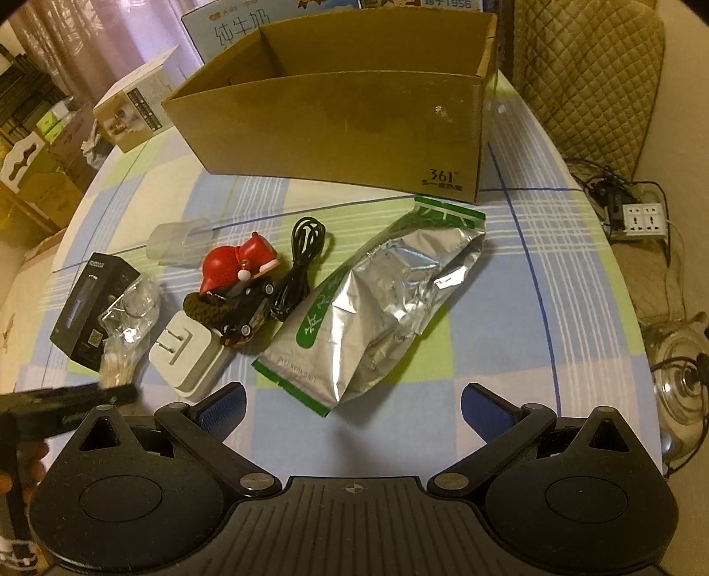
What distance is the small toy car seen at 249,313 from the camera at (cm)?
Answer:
24.9 centimeters
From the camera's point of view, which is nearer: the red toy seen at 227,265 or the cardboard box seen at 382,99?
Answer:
The cardboard box
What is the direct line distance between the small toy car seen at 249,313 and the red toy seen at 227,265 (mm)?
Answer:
47 millimeters
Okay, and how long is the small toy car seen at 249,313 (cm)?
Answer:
6.4 centimeters
